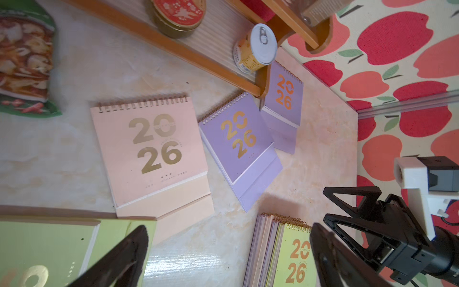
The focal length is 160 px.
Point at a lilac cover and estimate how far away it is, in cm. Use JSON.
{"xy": [235, 165], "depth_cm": 35.2}
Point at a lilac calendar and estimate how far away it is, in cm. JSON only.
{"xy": [236, 136], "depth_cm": 35.5}
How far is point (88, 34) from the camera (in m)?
0.235
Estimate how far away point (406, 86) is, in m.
0.587
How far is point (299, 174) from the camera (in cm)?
47.4
